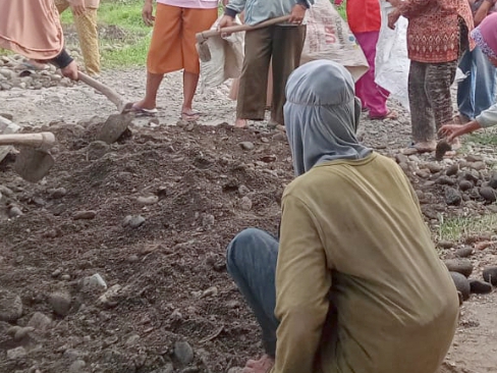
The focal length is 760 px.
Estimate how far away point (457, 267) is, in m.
3.035
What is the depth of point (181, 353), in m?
2.535
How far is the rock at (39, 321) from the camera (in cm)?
288.7
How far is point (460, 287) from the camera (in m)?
2.885
